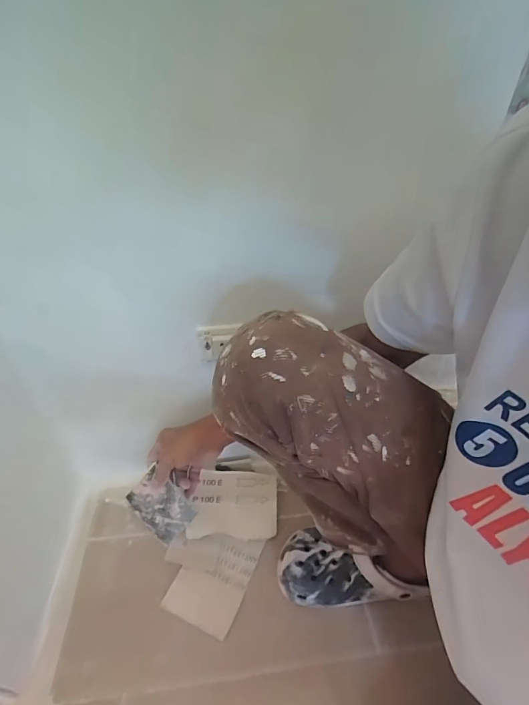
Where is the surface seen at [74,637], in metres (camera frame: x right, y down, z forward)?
(-0.276, 0.415, 0.556)

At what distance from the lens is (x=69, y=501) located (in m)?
0.67

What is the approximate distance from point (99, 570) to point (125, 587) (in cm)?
5.1

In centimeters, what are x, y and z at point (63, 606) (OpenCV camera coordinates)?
(-30.9, 39.1, 58.8)

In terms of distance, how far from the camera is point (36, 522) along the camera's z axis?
637 millimetres

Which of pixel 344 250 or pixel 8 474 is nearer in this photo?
pixel 344 250

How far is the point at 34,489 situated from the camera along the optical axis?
647mm

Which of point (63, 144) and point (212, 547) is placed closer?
point (63, 144)

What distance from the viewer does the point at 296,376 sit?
29.1 cm

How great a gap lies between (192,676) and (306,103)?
67.5 cm

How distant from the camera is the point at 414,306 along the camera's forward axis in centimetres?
30.7

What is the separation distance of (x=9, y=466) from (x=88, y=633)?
285 millimetres

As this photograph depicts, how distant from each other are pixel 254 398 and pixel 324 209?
23.2 centimetres

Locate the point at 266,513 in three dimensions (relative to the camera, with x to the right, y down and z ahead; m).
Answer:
(0.003, 0.271, 0.642)

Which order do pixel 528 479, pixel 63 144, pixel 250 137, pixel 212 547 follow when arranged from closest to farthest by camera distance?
pixel 528 479, pixel 250 137, pixel 63 144, pixel 212 547

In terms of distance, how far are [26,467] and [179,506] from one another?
290 mm

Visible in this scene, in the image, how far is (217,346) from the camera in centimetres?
52.5

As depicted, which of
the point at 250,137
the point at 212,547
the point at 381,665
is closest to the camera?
the point at 250,137

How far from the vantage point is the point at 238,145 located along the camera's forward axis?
328mm

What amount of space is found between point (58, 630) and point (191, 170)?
2.169ft

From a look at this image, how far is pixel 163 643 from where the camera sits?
1.880 feet

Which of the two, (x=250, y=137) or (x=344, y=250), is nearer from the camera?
(x=250, y=137)

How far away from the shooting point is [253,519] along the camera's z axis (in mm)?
640
